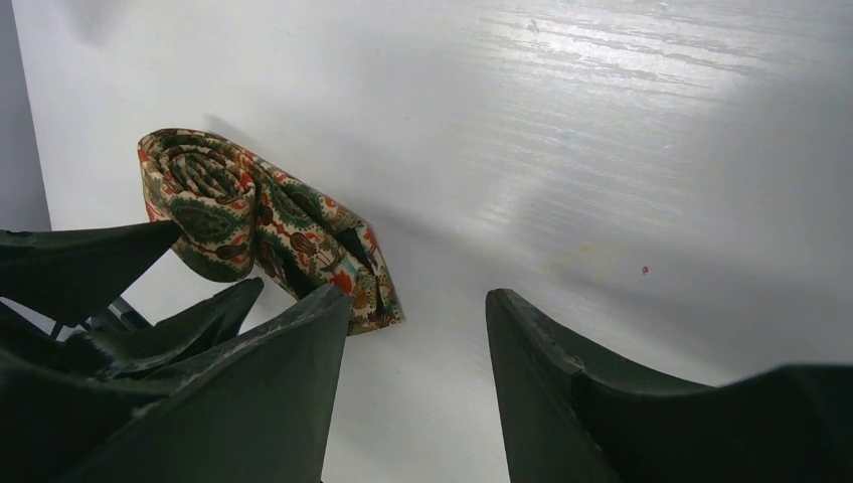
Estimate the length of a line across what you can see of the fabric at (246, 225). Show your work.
Actual span ≈ 17.9 cm
Opposite edges: (141, 164), (402, 316)
Apparent span = √((402 - 141)² + (316 - 164)²) = 302 px
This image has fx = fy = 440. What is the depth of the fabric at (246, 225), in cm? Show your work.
Depth = focal length × actual span / apparent span = 440 × 17.9 / 302 = 26.1 cm
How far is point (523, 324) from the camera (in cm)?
10.3
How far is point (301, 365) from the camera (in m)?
0.096
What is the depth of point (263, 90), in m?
0.259
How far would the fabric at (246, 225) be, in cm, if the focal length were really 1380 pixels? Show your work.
Depth = focal length × actual span / apparent span = 1380 × 17.9 / 302 = 81.8 cm
